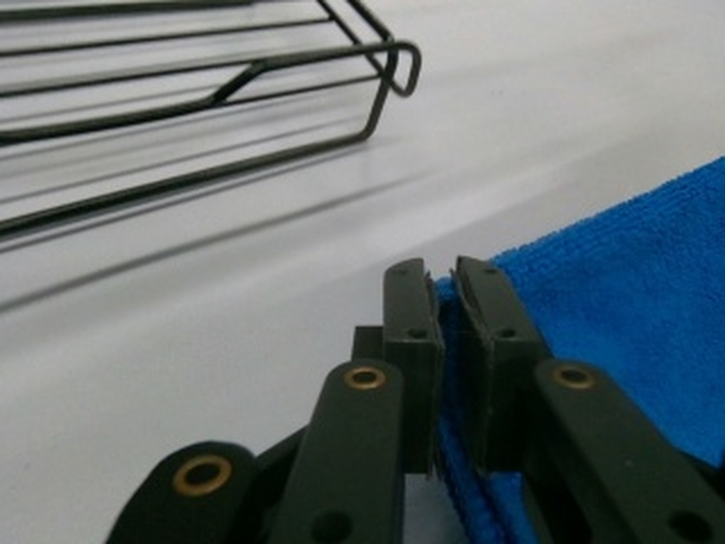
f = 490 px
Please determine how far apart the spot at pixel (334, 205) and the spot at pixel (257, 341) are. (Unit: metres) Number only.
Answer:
0.062
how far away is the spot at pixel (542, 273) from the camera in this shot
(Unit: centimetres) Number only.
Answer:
11.0
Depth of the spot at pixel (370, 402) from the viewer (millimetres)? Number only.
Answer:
64
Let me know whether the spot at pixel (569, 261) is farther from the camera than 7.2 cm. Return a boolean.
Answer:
true
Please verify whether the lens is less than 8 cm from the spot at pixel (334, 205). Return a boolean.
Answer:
false
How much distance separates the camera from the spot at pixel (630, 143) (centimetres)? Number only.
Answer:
25.2
